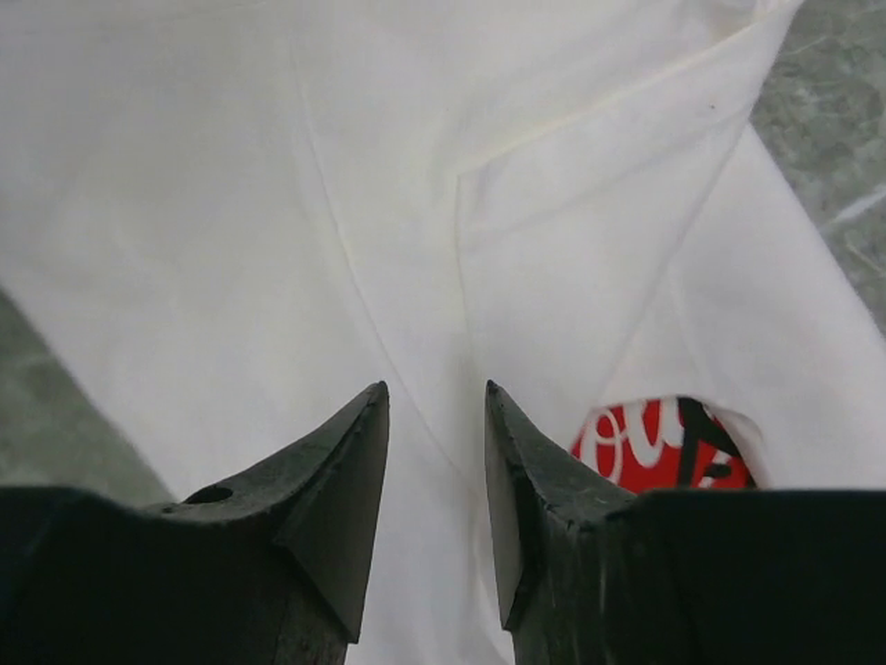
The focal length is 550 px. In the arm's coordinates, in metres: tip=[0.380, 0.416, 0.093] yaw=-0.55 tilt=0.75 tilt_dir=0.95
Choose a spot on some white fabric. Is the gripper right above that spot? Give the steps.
White fabric: at (274, 207)
Going straight down, the gripper lands at: (432, 356)
Offset right in the picture ~ -0.057 m
Offset up in the picture ~ 0.057 m
Picture right, in the arm's axes = (cos(yaw), sin(yaw)) = (cos(-0.55), sin(-0.55)) = (0.853, -0.523)
Picture up, in the arm's axes = (-sin(yaw), cos(yaw)) = (0.523, 0.853)
Move = offset right * picture right + offset up * picture up = -0.057 * (0.853, -0.523) + 0.057 * (0.523, 0.853) = (-0.019, 0.078) m
Target = tip + move = (0.380, 0.416) + (-0.019, 0.078) = (0.361, 0.494) m
Length of the move = sqrt((-0.019)**2 + 0.078**2) = 0.080 m
Lined up (within 0.02 m)? 0.080 >= 0.02, so no
